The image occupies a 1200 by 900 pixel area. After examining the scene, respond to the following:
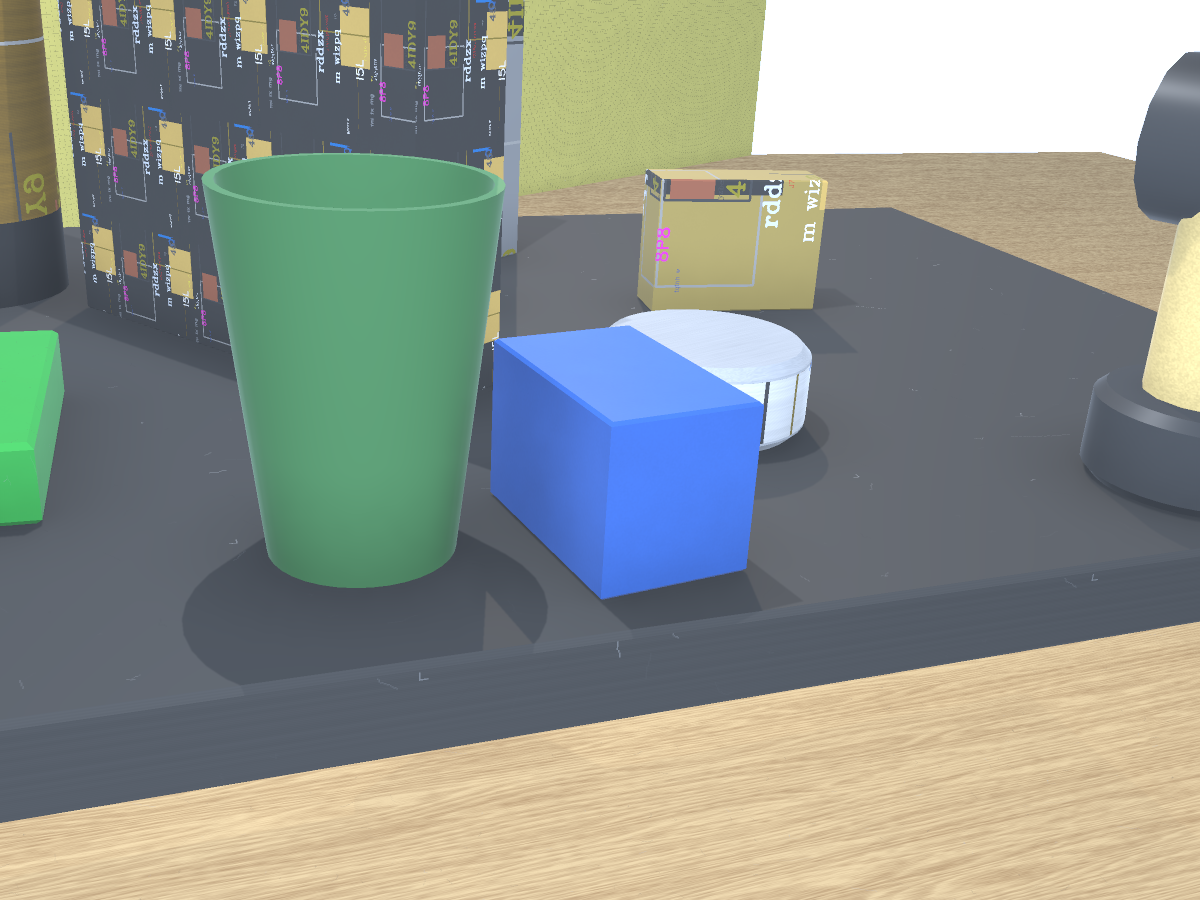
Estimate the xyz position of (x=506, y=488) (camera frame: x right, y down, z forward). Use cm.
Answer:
(-3.1, 1.3, 43.4)

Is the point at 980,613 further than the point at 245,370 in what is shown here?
Yes

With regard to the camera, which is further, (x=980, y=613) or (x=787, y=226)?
(x=787, y=226)

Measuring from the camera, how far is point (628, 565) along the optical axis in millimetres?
382

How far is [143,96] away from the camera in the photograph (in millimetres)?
554

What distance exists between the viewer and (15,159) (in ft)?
1.962

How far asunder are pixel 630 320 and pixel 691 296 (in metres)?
0.146

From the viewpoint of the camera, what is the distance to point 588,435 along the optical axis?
14.72 inches

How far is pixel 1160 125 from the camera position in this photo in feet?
1.457

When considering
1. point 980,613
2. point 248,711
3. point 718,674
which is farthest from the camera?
point 980,613

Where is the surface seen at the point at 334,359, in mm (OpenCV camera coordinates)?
(-71, -24, 346)

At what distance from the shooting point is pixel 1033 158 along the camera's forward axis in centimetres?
600.9

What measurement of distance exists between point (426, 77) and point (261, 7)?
8.2 centimetres

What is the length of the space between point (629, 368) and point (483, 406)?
0.135 metres

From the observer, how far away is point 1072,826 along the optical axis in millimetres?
1461

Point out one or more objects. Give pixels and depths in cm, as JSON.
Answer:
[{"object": "box", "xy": [730, 239], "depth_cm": 66.2}]

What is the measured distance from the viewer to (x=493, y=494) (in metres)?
0.445

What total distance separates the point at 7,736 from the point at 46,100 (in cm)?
40.2
